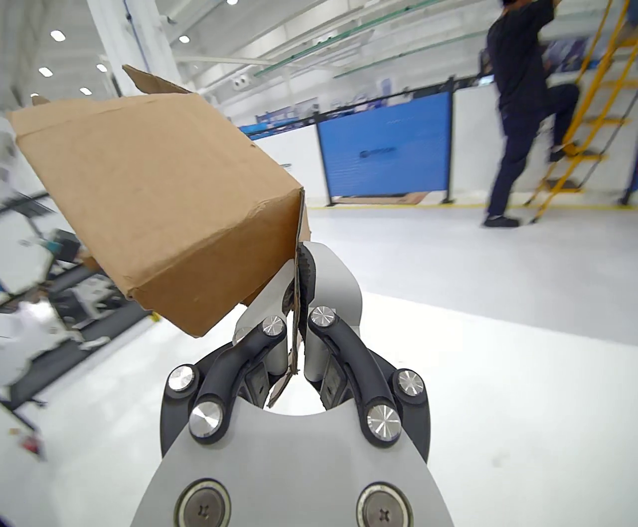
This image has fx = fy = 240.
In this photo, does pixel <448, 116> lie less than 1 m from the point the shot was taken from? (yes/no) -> No.
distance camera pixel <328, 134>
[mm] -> About 2910 mm.
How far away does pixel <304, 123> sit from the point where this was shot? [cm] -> About 301.0 cm.
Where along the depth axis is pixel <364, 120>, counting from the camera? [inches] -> About 102.7 in.
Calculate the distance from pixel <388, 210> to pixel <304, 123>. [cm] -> About 154.6 cm.
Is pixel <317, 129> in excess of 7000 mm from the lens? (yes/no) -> No.
